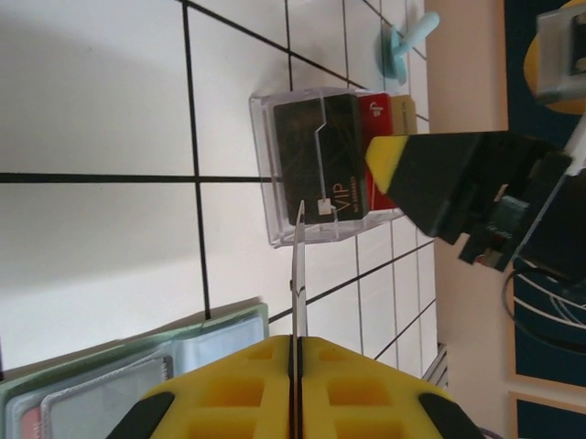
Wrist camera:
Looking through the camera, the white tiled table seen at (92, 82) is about 0.160 m away.
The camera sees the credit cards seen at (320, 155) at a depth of 0.250 m.
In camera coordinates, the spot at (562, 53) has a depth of 0.163 m.
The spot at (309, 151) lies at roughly 0.251 m from the camera.
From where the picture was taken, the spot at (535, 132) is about 0.565 m away.
